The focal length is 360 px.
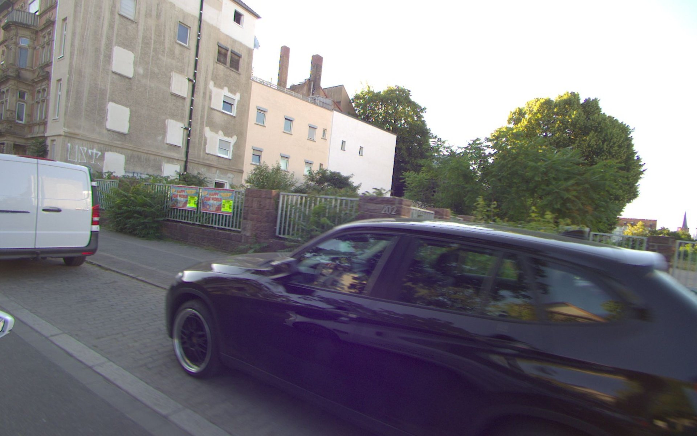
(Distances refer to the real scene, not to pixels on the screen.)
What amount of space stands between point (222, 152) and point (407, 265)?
32.4 meters

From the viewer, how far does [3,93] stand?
1034 inches

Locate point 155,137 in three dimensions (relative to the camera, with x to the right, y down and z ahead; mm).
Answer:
(-14259, -6353, 26266)

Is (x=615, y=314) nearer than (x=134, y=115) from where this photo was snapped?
Yes

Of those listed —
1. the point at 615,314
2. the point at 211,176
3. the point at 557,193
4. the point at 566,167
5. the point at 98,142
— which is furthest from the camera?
the point at 211,176

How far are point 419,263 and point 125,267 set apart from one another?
674 centimetres

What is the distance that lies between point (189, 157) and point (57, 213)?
24.6 m

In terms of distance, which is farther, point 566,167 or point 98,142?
point 98,142

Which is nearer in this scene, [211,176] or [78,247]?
[78,247]

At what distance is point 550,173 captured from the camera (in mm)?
13195

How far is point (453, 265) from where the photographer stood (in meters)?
3.16

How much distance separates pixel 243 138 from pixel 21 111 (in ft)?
50.8

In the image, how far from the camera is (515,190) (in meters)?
13.5

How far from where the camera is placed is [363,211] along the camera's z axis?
7.59 metres

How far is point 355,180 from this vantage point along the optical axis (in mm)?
42962

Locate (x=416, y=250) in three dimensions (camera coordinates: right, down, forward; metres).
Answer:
(0.41, 0.14, 2.22)

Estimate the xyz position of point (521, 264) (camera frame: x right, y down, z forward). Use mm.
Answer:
(934, 192, 1955)

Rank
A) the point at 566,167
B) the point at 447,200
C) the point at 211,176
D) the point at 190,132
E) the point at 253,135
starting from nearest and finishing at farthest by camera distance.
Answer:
the point at 566,167 → the point at 447,200 → the point at 190,132 → the point at 211,176 → the point at 253,135

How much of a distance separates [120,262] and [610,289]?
8.36m

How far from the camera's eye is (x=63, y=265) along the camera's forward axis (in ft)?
22.8

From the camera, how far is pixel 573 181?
13.1 metres

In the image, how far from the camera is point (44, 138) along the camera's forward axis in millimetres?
23701

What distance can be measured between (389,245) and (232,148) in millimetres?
32083
